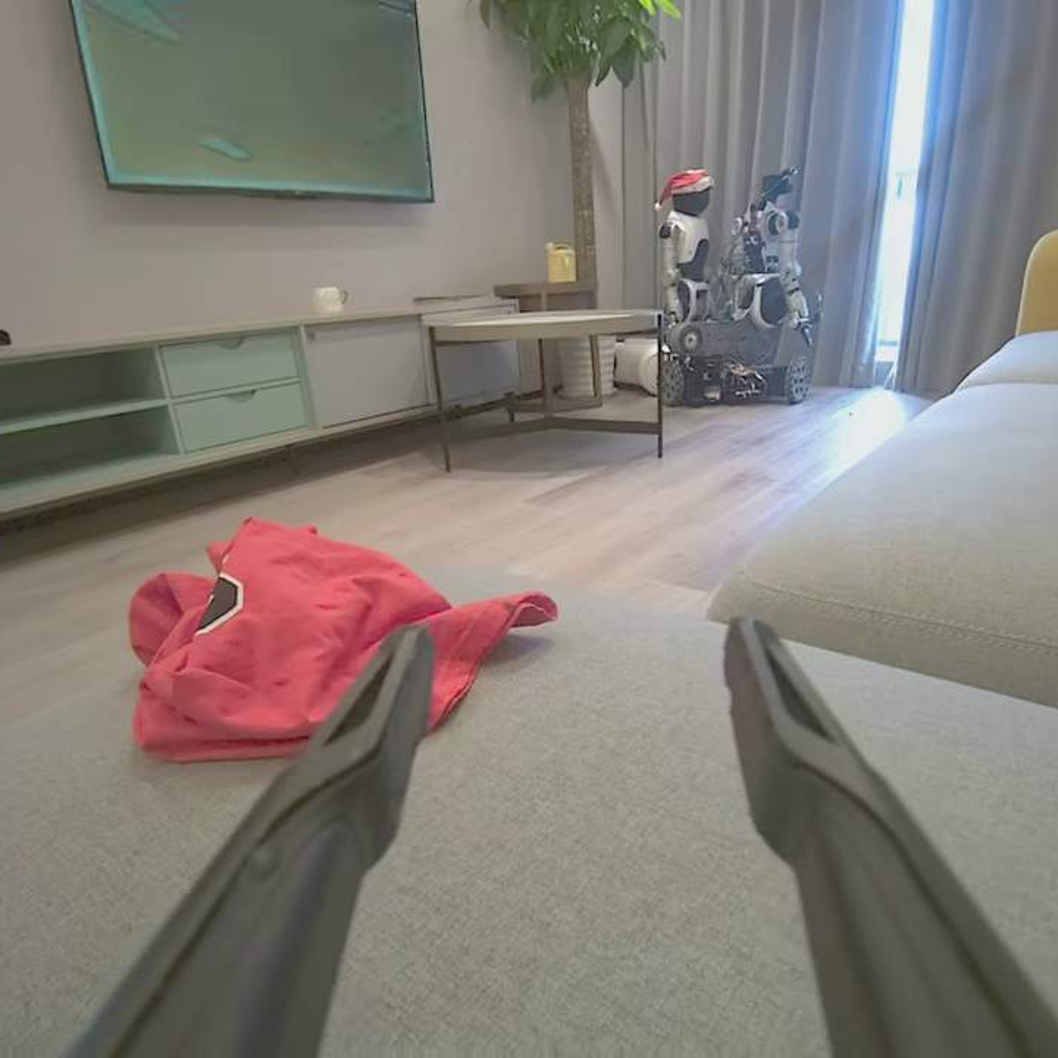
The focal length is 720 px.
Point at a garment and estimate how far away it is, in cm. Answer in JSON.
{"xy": [288, 634], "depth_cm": 36.7}
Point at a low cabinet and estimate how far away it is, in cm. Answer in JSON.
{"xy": [141, 397], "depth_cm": 195.5}
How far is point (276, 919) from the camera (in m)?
0.07
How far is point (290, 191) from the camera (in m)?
2.34
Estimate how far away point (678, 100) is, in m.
3.64
